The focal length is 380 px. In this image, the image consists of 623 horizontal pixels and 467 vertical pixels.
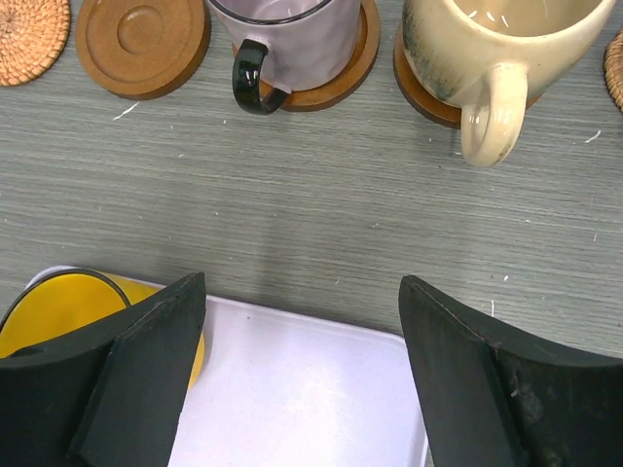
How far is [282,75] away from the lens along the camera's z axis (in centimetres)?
24.0

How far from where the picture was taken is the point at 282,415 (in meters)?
0.265

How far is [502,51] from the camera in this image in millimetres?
178

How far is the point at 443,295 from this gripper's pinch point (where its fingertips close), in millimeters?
55

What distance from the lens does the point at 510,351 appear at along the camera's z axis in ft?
0.237

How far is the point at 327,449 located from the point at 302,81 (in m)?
0.249

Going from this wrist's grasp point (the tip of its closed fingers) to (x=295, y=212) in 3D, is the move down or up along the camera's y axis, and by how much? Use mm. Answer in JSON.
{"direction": "up", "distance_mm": 36}

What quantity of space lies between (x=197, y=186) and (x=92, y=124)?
105 millimetres

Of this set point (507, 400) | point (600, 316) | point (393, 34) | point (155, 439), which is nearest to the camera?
point (507, 400)

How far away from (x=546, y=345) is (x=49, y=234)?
0.341 meters

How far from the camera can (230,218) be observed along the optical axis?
0.931 feet

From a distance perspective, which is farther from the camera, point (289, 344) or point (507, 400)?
point (289, 344)

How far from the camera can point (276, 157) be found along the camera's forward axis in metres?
0.283

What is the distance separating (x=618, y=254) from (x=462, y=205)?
0.103m

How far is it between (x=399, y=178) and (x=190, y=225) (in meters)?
0.157

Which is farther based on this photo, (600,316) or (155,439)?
(600,316)

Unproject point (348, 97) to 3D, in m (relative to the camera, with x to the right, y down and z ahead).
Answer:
(0.031, -0.103, 0.279)

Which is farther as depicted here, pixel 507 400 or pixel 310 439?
pixel 310 439

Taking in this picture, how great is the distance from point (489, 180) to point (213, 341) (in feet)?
0.735

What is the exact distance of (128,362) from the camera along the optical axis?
86mm

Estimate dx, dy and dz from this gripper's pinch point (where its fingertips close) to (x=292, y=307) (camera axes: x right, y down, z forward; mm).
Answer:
(-8, 32, 123)

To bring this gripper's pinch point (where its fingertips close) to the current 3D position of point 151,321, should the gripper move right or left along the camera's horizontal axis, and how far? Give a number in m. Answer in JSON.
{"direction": "left", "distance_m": 0.038}

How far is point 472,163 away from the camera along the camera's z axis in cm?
21.2

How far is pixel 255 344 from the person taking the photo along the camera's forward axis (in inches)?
10.68

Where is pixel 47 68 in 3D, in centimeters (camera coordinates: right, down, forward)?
(-21.3, -13.9, 31.1)

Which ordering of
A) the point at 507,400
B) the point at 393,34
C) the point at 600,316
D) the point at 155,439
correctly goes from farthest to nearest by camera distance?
the point at 393,34 > the point at 600,316 > the point at 155,439 > the point at 507,400

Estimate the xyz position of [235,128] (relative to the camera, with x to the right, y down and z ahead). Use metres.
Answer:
(-0.054, -0.083, 0.289)
